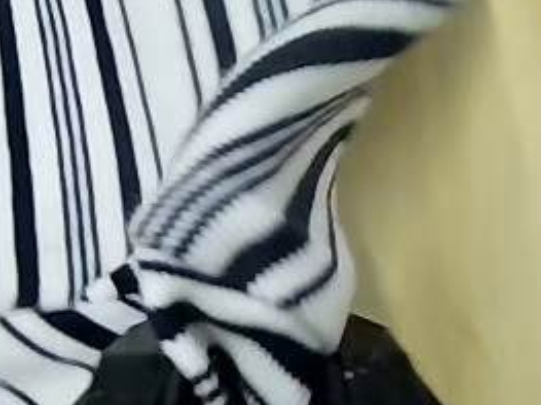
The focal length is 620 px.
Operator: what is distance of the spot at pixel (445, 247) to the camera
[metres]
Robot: 0.100 metres
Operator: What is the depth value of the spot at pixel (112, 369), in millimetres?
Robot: 70 millimetres
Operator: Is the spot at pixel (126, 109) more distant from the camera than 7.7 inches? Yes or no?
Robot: no
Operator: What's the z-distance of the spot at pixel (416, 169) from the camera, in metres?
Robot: 0.104 metres
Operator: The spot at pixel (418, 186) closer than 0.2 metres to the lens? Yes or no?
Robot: yes
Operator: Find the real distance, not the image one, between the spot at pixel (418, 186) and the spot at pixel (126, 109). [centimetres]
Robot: 5.2 centimetres
